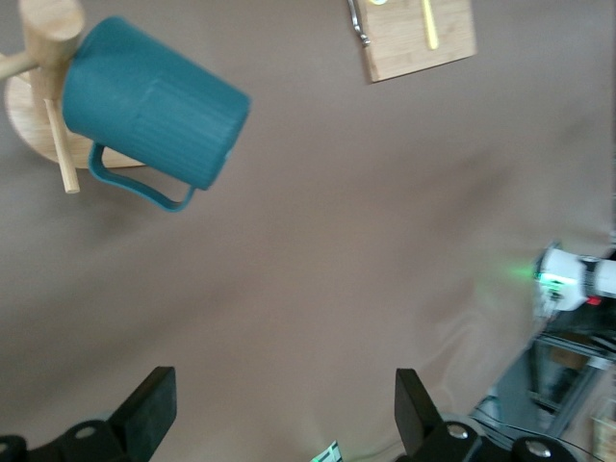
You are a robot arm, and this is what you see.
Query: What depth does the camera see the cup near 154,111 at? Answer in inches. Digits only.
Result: 9
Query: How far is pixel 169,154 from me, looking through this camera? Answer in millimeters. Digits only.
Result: 240
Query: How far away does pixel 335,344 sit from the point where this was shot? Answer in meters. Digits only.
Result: 0.69
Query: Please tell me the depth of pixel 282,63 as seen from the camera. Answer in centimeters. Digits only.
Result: 57
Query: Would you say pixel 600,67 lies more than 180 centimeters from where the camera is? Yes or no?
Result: No.
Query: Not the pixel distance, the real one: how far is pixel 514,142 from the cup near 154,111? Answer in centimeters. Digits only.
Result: 102
